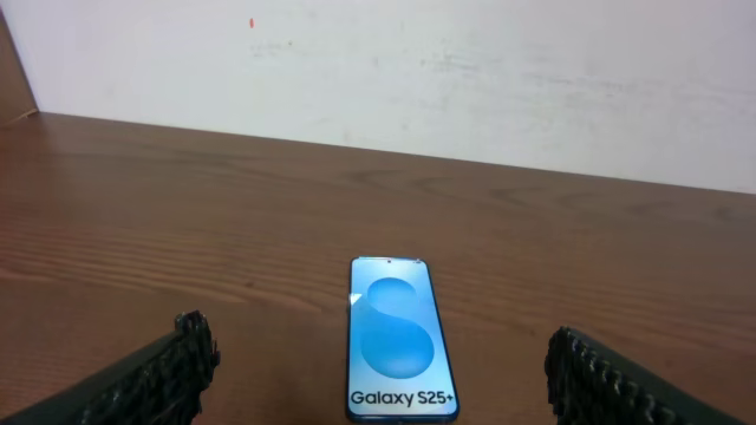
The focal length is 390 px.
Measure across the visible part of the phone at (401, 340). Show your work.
Actual size ≈ 7.3 cm
Edge pixels: (349, 340), (443, 340)
Apparent size = 443 - 349 = 94 px
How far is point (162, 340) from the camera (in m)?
0.081
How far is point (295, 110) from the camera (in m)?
0.588
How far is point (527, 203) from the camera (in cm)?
51.2
